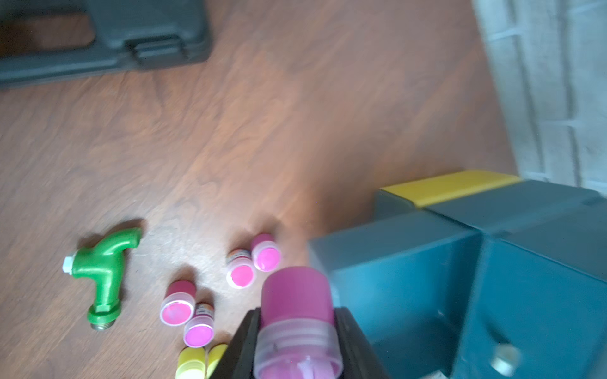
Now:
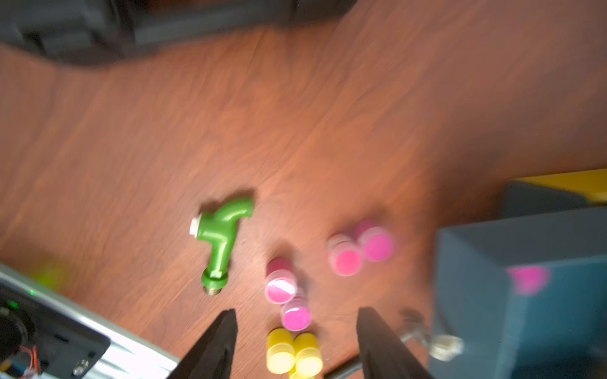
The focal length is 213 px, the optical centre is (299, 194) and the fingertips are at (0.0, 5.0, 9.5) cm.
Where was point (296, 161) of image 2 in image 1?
[183, 188]
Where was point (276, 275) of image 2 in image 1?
[171, 299]
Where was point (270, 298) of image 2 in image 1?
[166, 322]
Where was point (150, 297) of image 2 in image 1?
[28, 345]
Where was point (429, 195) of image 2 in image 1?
[315, 207]
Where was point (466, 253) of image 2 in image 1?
[317, 258]
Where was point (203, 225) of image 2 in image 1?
[78, 262]
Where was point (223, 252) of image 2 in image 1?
[110, 285]
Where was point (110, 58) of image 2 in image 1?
out of view
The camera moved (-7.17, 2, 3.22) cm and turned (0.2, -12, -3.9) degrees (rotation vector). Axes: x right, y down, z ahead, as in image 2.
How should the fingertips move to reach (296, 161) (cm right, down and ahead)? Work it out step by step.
Same point in image 1: (183, 188)
Lens distortion: small
Corrected for the turn = (183, 188) rotated by (-0.2, 12, 3.9) degrees = (236, 183)
Disparity in x = 236 − 296 = -60 px
Pixels from centre = 236 − 299 = -63 px
Depth = (focal length × move right − pixels from centre × move ahead) / disparity = (213 × (-7.17) − (-63) × 3.22) / (-60) = (-1527.21 − (-202.86)) / (-60) = -1324.35 / (-60) = 22.1 cm
Right of the camera ≈ -0.3 cm
Down from the camera ≈ -3.2 cm
Offset = (right, down, depth) − fingertips = (-0.3, -3.2, 22.1) − (0.0, 5.0, 9.5) = (-0.3, -8.2, 12.6) cm
Between the fingers? no
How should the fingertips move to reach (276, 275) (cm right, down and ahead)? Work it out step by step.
Same point in image 1: (171, 299)
Lens distortion: small
Corrected for the turn = (171, 299) rotated by (-0.2, 12, 3.9) degrees = (220, 283)
Disparity in x = 220 − 276 = -56 px
Pixels from centre = 220 − 299 = -79 px
Depth = (focal length × move right − pixels from centre × move ahead) / disparity = (213 × (-7.17) − (-79) × 3.22) / (-56) = (-1527.21 − (-254.38)) / (-56) = -1272.83 / (-56) = 22.7 cm
Right of the camera ≈ -2.4 cm
Down from the camera ≈ 8.1 cm
Offset = (right, down, depth) − fingertips = (-2.4, 8.1, 22.7) − (0.0, 5.0, 9.5) = (-2.4, 3.1, 13.2) cm
Between the fingers? no
